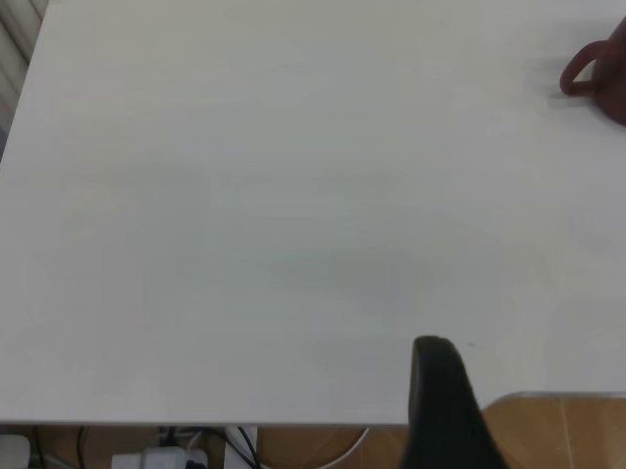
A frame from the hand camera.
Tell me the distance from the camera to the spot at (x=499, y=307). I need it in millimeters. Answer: 479 millimeters.
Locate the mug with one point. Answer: (x=600, y=71)
